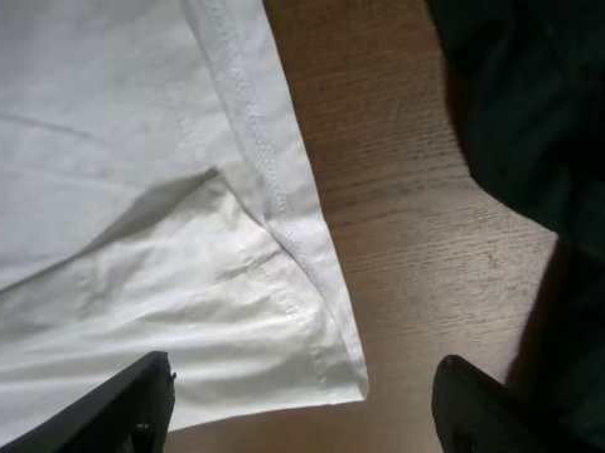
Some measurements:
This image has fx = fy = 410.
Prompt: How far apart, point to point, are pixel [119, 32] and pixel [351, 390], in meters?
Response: 0.220 meters

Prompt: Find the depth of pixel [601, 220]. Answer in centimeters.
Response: 17.3 centimeters

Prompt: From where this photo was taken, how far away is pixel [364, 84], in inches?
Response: 6.6 inches

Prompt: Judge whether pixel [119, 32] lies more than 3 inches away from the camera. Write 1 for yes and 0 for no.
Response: 1

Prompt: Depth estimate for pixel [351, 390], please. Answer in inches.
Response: 9.7 inches

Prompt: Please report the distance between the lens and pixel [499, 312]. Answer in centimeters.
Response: 22.1 centimeters

